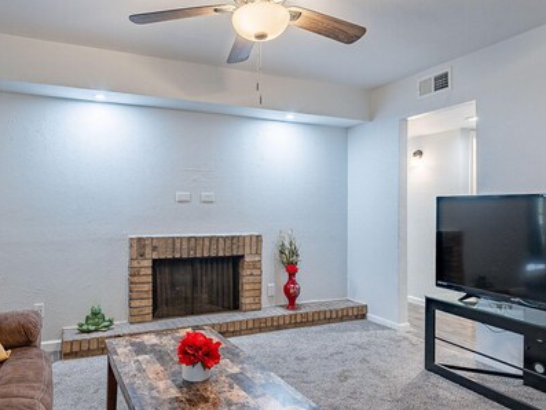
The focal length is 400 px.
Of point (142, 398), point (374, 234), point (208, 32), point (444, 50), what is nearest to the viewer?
point (142, 398)

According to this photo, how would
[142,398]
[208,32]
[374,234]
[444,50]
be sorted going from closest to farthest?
[142,398]
[208,32]
[444,50]
[374,234]

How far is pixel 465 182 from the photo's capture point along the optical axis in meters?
5.12

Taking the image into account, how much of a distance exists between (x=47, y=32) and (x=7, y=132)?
0.95 meters

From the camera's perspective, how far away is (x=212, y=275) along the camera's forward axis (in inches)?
166

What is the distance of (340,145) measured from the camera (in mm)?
4956

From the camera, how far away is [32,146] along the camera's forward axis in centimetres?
328

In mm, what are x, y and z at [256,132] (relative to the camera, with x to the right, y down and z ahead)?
(-203, -799, 4403)

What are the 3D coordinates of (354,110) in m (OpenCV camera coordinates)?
(0.88, -1.05, 4.57)

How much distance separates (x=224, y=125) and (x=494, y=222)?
8.45 ft

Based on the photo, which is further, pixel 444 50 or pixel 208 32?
pixel 444 50

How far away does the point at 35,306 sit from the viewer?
3288 mm

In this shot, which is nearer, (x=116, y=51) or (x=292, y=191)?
(x=116, y=51)

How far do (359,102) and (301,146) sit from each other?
79 cm

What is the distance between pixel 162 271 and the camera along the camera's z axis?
3.97m

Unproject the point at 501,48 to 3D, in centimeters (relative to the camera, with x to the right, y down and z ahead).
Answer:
(178, -124, 339)

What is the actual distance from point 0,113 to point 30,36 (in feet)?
2.37

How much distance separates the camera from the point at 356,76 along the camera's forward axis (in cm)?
418

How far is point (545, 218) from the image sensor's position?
274cm

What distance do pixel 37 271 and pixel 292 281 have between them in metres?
2.53

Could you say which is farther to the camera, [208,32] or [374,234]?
[374,234]

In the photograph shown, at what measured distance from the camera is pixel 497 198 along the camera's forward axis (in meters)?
3.02

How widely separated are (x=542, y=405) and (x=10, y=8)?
4364 mm
